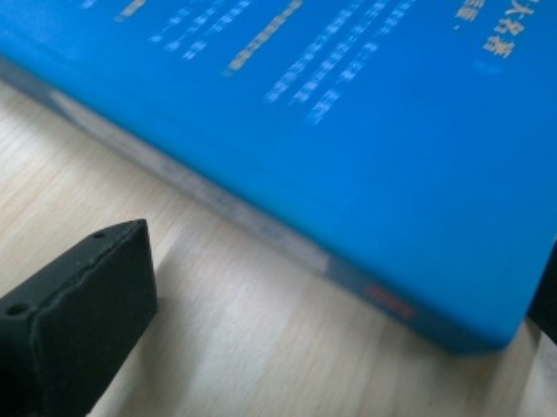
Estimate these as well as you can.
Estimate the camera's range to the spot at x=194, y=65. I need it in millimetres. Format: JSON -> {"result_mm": 94}
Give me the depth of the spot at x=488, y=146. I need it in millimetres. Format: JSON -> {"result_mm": 83}
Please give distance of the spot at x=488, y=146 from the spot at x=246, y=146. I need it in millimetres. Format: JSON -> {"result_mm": 55}
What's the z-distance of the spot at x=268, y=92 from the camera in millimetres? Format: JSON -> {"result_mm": 90}
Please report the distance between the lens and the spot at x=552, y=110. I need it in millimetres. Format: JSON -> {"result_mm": 86}
